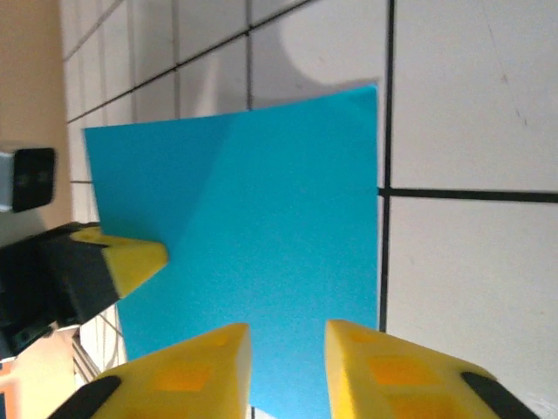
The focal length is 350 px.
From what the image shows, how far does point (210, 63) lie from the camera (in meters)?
0.25

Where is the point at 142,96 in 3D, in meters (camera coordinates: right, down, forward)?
(-0.139, -0.119, 0.349)

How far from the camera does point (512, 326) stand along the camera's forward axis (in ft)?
0.40

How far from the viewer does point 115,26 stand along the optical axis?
0.39m

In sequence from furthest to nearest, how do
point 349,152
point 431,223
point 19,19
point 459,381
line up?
point 19,19
point 349,152
point 431,223
point 459,381

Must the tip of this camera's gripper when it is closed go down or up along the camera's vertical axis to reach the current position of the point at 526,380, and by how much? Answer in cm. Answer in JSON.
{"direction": "down", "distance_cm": 2.5}

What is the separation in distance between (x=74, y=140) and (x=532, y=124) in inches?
24.47

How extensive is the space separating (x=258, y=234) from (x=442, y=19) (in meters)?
0.14

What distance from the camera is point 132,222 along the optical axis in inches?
9.22

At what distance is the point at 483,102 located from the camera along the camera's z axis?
0.410ft

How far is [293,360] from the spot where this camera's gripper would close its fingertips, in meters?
0.13

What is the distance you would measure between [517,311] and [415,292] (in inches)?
1.49

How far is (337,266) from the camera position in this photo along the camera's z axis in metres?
0.18

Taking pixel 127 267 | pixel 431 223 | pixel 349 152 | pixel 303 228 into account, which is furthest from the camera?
pixel 127 267

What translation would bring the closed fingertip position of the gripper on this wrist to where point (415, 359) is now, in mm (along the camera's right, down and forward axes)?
(26, -5, -24)

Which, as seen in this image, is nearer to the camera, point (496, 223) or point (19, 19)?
point (496, 223)

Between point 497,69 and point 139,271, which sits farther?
point 139,271

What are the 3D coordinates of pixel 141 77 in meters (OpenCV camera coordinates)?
(-0.139, -0.138, 0.347)

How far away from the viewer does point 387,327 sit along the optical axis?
0.16 meters

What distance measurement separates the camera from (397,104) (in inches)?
5.88

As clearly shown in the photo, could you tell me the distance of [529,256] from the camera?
0.12 meters

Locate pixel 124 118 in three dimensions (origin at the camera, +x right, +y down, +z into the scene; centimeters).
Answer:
(-17.6, -10.8, 39.0)

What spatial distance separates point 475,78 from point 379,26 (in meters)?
0.05

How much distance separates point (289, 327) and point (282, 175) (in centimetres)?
9.1

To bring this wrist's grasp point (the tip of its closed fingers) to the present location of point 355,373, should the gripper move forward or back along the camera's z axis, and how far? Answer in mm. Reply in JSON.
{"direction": "back", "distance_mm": 29}

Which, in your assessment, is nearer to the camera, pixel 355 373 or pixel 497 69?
pixel 355 373
